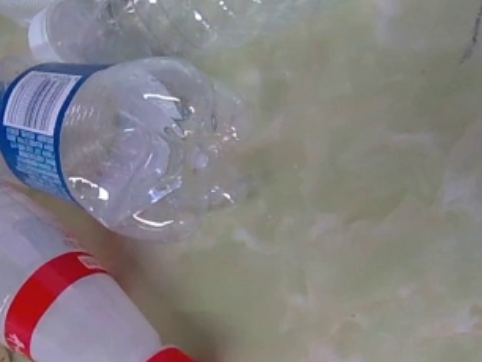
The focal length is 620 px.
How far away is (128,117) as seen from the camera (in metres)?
0.206

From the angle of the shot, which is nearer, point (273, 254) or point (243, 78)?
point (273, 254)

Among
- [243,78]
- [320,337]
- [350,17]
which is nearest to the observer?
[320,337]

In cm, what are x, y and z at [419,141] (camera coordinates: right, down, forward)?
(5.9, -1.3, 20.3)

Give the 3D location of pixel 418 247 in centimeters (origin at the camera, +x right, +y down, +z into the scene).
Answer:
(5.7, 2.1, 19.4)

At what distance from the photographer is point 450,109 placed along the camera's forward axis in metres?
0.200

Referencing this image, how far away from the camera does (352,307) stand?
201 millimetres

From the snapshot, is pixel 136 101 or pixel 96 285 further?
pixel 96 285

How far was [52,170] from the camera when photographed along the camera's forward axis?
0.221 m

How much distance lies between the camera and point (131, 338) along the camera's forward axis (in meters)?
0.217

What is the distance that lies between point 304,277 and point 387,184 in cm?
4.3

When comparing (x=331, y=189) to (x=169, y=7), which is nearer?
(x=331, y=189)

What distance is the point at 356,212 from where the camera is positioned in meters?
0.209

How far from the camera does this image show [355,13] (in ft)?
0.753

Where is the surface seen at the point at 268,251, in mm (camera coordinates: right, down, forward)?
(10, 26, 224)

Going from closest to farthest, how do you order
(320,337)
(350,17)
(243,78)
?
(320,337) → (350,17) → (243,78)

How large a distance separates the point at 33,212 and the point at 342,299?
0.436ft

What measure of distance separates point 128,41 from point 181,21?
0.089 feet

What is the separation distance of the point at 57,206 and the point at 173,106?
11.0 centimetres

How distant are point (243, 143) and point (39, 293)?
9.6 centimetres

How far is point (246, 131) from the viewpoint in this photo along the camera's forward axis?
0.788 ft

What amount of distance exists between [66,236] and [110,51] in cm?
8.4

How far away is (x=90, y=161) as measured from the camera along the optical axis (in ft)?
0.688
